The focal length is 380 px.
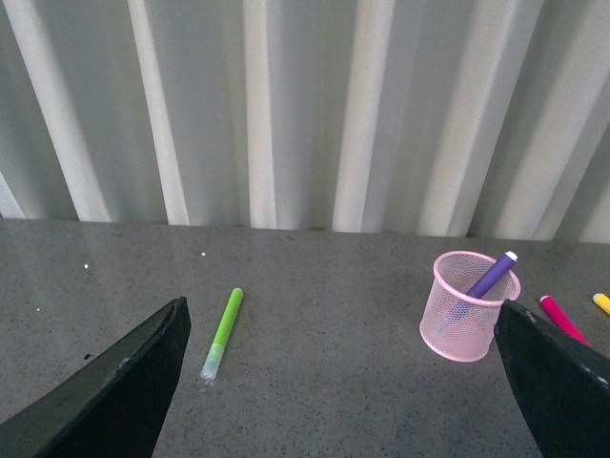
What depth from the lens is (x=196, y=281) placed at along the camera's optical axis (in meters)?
0.535

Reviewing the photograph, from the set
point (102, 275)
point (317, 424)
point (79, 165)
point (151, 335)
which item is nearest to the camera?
point (151, 335)

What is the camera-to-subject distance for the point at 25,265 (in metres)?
0.550

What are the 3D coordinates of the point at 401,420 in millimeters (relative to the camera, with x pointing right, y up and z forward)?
(94, -180, 368)

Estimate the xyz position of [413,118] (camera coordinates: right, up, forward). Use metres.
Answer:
(0.170, 0.181, 0.595)

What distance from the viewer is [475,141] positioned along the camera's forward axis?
56.9 cm

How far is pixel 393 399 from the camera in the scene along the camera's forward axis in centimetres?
38.7

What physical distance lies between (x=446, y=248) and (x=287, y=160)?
0.302 metres

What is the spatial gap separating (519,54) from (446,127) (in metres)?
0.131

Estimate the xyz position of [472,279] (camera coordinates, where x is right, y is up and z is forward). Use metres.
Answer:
(0.203, -0.054, 0.459)

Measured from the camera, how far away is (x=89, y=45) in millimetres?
528

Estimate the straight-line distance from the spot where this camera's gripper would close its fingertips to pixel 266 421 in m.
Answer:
0.305

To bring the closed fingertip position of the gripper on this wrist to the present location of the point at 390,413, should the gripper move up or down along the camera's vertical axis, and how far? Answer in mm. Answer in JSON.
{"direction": "down", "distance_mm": 155}

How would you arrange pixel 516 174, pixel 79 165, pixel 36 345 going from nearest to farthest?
pixel 36 345
pixel 79 165
pixel 516 174

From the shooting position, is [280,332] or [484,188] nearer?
[280,332]

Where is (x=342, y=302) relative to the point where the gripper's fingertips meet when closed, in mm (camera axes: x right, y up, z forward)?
(42, -70, 409)

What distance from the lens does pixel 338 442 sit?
346 millimetres

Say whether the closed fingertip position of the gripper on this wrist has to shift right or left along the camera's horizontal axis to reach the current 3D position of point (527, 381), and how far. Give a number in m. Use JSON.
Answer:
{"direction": "right", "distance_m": 0.042}

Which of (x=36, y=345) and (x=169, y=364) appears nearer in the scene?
(x=169, y=364)

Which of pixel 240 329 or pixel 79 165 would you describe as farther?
pixel 79 165

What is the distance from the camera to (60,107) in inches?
21.23

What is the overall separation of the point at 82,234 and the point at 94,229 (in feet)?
0.067

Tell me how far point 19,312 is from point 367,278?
1.499 ft

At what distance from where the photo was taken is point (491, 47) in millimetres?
498

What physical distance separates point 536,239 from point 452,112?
0.973 ft

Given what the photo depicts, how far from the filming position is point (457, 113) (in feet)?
1.856

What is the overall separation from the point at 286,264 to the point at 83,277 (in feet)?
0.947
